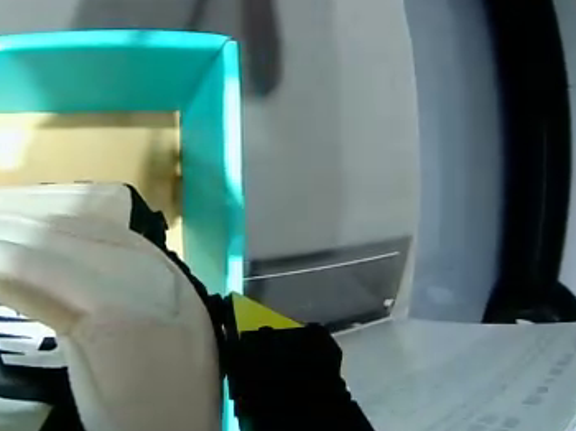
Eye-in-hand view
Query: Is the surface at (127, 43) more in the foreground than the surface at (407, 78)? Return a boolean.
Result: True
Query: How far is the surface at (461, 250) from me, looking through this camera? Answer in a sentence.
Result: It's 1630 mm away.
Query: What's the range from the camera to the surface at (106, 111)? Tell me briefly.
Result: Maybe 243 mm.
